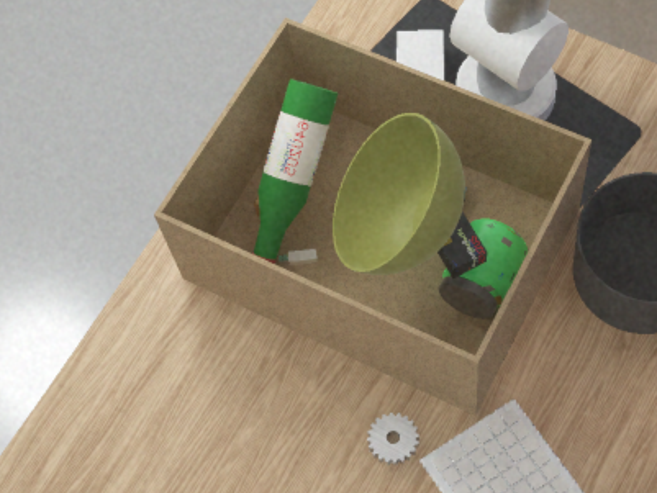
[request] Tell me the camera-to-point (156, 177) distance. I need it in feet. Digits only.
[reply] 8.7
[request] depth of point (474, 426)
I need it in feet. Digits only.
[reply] 4.7
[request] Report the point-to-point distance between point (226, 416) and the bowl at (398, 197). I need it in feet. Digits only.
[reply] 1.1
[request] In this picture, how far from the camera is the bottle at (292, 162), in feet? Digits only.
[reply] 4.9
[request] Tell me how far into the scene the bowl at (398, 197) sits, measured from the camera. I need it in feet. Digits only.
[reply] 4.8
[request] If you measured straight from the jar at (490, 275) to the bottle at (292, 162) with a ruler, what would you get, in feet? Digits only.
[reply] 0.9
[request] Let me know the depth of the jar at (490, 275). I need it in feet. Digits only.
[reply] 4.8
